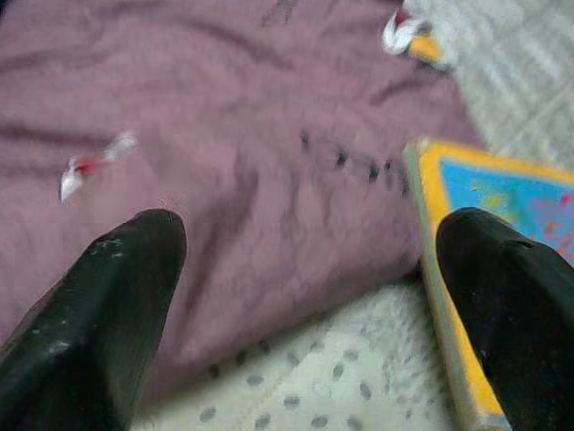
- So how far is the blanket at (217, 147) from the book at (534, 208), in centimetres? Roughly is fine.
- roughly 22 cm
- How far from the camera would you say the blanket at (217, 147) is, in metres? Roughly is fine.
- roughly 0.19 m
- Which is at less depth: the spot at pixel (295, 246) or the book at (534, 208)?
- the spot at pixel (295, 246)
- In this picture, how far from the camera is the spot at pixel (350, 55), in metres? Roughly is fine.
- roughly 0.38 m
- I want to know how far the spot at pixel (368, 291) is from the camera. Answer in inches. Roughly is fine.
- roughly 10 in
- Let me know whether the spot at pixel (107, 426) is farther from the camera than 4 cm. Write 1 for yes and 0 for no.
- 1
